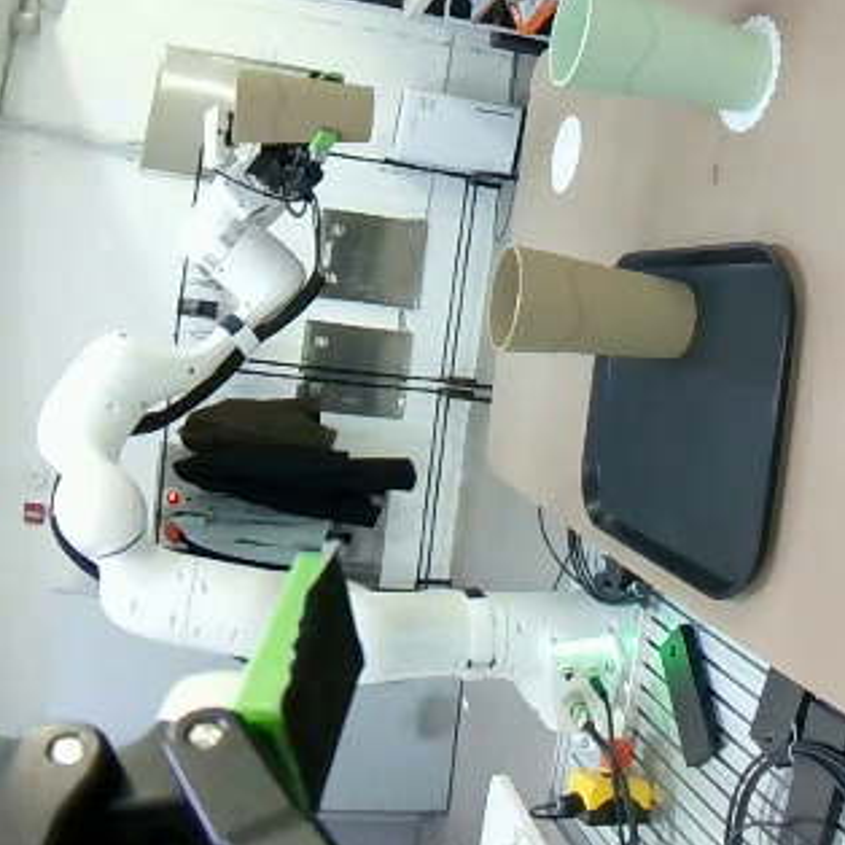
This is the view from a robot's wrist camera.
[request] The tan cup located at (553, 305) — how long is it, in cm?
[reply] I'd guess 17.0 cm.
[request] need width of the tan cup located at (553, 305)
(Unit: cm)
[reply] It measures about 7.3 cm.
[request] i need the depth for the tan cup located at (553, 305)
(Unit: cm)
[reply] Close to 74.2 cm.
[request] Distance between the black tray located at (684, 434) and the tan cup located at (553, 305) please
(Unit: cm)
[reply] Best guess: 15.9 cm.
